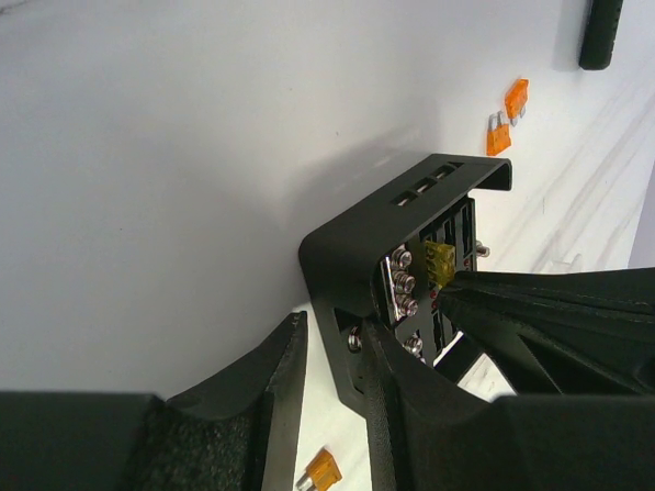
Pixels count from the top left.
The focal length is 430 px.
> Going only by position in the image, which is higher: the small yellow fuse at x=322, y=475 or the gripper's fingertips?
The gripper's fingertips are higher in the image.
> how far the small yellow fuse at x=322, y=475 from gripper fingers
That's about 8 cm.
